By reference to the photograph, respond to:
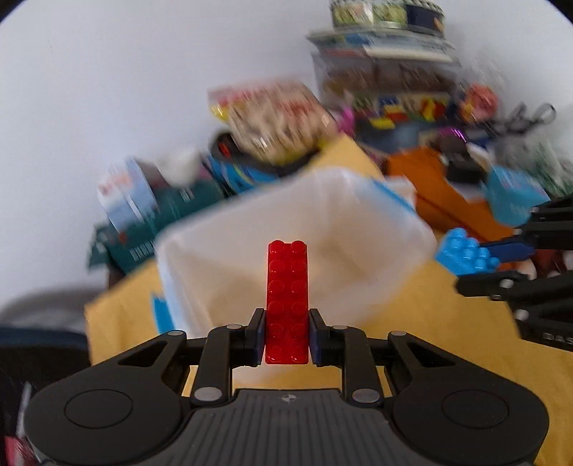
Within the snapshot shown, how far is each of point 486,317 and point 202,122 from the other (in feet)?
2.243

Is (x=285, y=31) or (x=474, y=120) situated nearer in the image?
(x=474, y=120)

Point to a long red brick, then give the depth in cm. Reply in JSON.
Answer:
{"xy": [287, 287], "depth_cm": 14.6}

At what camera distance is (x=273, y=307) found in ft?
0.457

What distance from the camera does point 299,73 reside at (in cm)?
58.7

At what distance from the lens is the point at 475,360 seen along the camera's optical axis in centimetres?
26.1

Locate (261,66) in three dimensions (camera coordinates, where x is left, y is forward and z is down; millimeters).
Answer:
(62, 537, -454)

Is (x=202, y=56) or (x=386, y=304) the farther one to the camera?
(x=202, y=56)

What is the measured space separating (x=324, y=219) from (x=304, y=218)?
3.6 centimetres

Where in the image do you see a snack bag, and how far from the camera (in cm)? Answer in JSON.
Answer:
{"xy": [276, 118], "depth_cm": 49.5}

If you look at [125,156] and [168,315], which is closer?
[168,315]

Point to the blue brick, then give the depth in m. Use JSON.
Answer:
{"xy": [466, 253], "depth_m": 0.161}

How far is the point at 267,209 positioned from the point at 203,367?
0.281 meters

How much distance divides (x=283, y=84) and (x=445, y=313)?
59.5 cm

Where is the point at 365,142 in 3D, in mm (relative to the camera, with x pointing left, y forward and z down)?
(-204, 641, -291)

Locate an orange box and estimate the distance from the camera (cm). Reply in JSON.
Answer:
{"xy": [441, 194], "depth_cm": 41.8}

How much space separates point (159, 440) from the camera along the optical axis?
0.140 ft

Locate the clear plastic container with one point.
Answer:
(322, 229)

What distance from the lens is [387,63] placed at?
433 mm

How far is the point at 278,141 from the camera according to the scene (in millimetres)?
492

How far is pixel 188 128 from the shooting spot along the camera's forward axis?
0.554 metres

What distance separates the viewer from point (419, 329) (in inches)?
12.39
